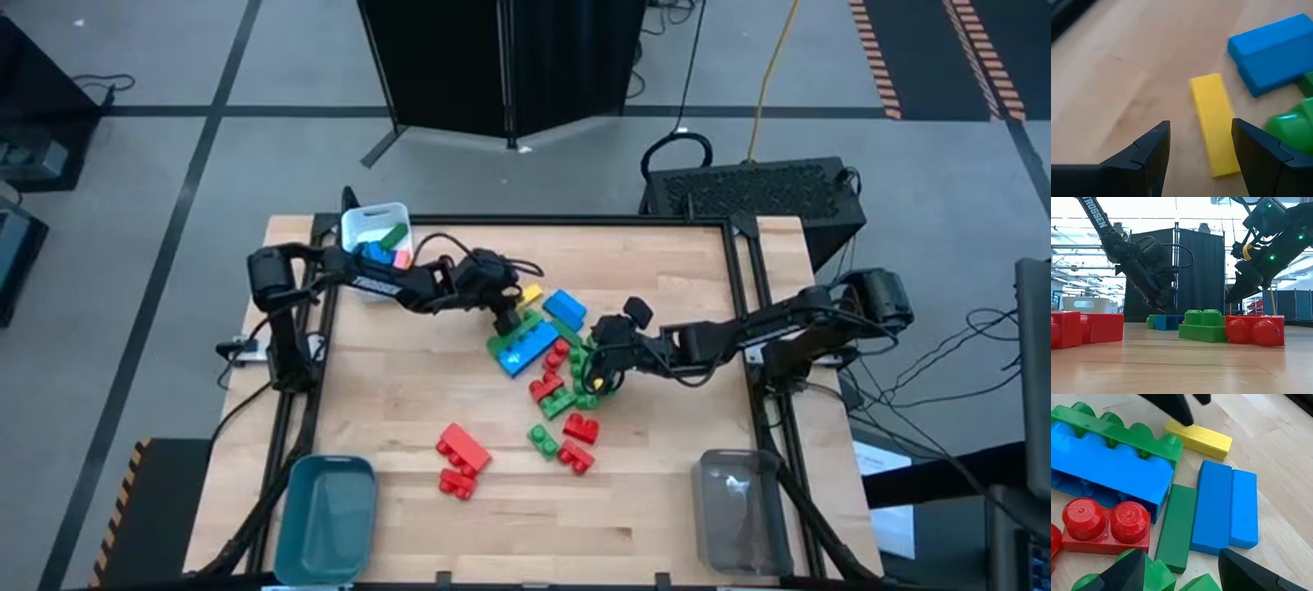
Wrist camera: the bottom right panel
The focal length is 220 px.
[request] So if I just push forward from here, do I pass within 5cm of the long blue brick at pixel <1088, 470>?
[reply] No
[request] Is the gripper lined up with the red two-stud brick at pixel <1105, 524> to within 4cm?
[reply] No
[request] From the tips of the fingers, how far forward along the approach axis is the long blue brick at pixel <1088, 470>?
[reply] ~8.0cm
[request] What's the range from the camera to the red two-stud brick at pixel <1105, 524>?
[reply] ~16.0cm
